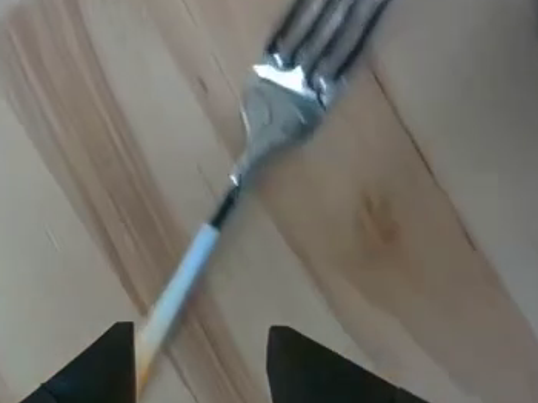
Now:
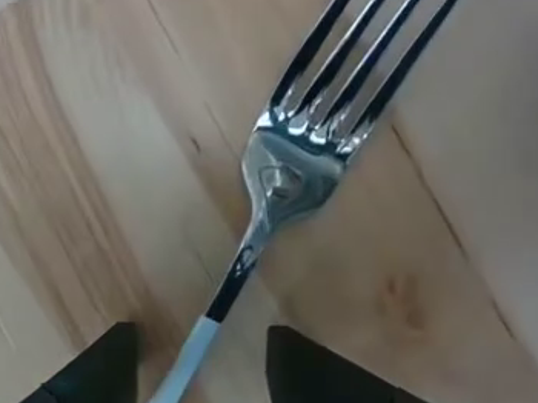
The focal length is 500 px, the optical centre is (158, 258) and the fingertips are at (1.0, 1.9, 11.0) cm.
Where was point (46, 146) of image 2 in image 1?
[85, 91]
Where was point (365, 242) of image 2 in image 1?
[344, 166]
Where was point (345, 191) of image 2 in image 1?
[327, 123]
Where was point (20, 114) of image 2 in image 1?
[65, 66]
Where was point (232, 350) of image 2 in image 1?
[231, 254]
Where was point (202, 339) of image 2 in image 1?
[205, 244]
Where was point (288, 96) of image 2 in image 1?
[278, 46]
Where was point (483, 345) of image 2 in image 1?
[448, 257]
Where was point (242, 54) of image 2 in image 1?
[242, 14]
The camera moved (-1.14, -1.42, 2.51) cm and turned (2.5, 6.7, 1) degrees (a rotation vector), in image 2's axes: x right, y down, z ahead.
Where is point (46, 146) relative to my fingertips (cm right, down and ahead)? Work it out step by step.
Same point in image 1: (85, 91)
Lens distortion: small
Without the rotation = (85, 91) rotated by (-2.5, -6.7, -1) degrees = (23, 113)
Shift in y = 113 - 146 = -33 px
Pixels from centre = 113 - 258 = -145 px
Depth = (focal length * move down - pixels from centre * move ahead) / shift = (500 * (-1.42) - (-145) * 2.51) / (-33) = (-710 - (-363.95)) / (-33) = -346.05 / (-33) = 10.5 cm
Right of the camera = (x - centre x) * depth / focal length = (46 - 158) * 10.5 / 500 = -2.4 cm
Down from the camera = (y - centre y) * depth / focal length = (146 - 258) * 10.5 / 500 = -2.4 cm
Offset = (right, down, depth) - fingertips = (-2.4, -2.4, 10.5) - (1.0, 1.9, 11.0) = (-3.4, -4.3, -0.5) cm
Between the fingers? no
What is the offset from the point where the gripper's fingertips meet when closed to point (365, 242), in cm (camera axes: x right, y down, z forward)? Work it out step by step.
Same point in image 1: (344, 166)
Lens distortion: small
Without the rotation = (344, 166) rotated by (-2.5, -6.7, -1) degrees = (278, 189)
Shift in x = 278 - 365 = -87 px
Pixels from centre = 278 - 158 = 120 px
Depth = (focal length * move right - pixels from centre * move ahead) / shift = (500 * (-1.14) - 120 * 2.51) / (-87) = (-570 - 301.2) / (-87) = -871.2 / (-87) = 10.0 cm
Right of the camera = (x - centre x) * depth / focal length = (365 - 158) * 10.0 / 500 = 4.1 cm
Down from the camera = (y - centre y) * depth / focal length = (242 - 258) * 10.0 / 500 = -0.3 cm
Offset = (right, down, depth) - fingertips = (4.1, -0.3, 10.0) - (1.0, 1.9, 11.0) = (3.1, -2.2, -1.0) cm
Between the fingers? no
